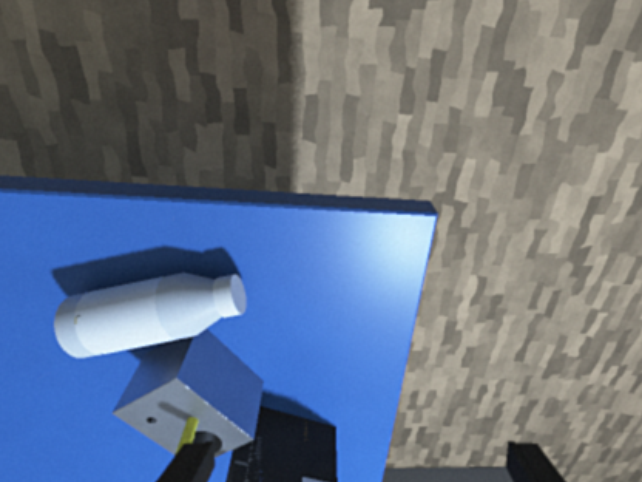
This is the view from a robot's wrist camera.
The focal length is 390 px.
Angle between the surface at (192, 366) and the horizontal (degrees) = 90
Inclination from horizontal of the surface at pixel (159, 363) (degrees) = 90
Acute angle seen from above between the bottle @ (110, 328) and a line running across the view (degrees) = 13
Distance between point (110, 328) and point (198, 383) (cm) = 7
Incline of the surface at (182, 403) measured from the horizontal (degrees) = 0
